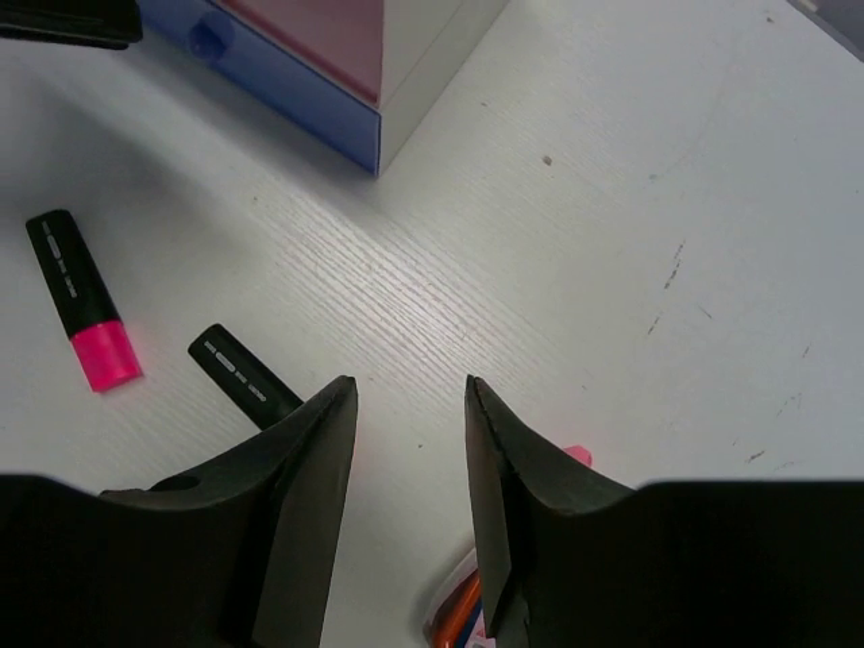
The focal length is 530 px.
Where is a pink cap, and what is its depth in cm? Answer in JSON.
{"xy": [103, 347], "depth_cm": 28.4}
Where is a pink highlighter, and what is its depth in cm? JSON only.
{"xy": [78, 293], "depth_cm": 28.7}
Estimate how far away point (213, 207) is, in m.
0.316
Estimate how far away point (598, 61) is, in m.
0.357
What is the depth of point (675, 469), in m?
0.330
